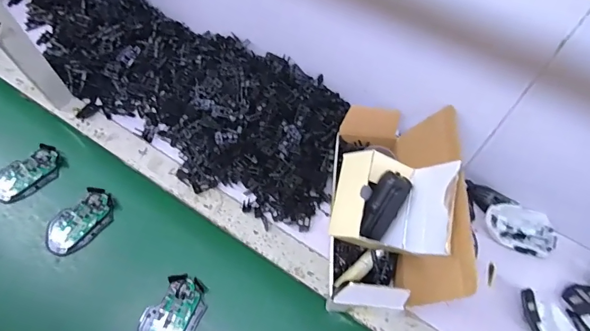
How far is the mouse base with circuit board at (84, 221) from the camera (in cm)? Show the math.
Opposite edges: (47, 249), (111, 194)
Physical size ≈ 13.4 cm
Size in pixels = √((111 - 47)² + (249 - 194)²) = 84 px
Focal length ≈ 400 px
Distance from the camera = focal length × physical size / size in pixels = 400 × 13.4 / 84 = 63.8 cm
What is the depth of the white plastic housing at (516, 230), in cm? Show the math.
Opposite edges: (485, 216), (557, 241)
Physical size ≈ 11.8 cm
Size in pixels = √((557 - 485)² + (241 - 216)²) = 76 px
Distance from the camera = focal length × physical size / size in pixels = 400 × 11.8 / 76 = 62.1 cm
